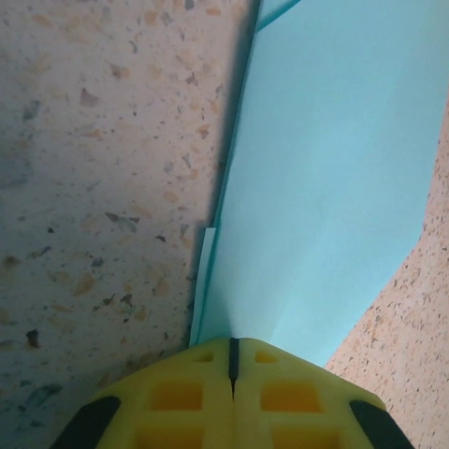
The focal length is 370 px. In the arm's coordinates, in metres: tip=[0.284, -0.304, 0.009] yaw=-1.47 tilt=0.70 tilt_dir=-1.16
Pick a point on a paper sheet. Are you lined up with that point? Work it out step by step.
Paper sheet: pixel (332, 168)
Spot straight below the gripper: (227, 352)
Error right in the image ≈ 0.037 m
Error up in the image ≈ 0.046 m
Image right, in the arm's axes = (cos(yaw), sin(yaw)) = (cos(-1.47), sin(-1.47)) = (0.101, -0.995)
Image up, in the arm's axes = (-sin(yaw), cos(yaw)) = (0.995, 0.101)
Move = error right × image right + error up × image up = 0.037 × (0.101, -0.995) + 0.046 × (0.995, 0.101) = (0.050, -0.032) m
New position = tip + move = (0.284, -0.304) + (0.050, -0.032) = (0.334, -0.336) m
Length of the move = √(0.050² + (-0.032)²) = 0.059 m
Lined up (within 0.02 m)? 0.059 ≥ 0.02, so no
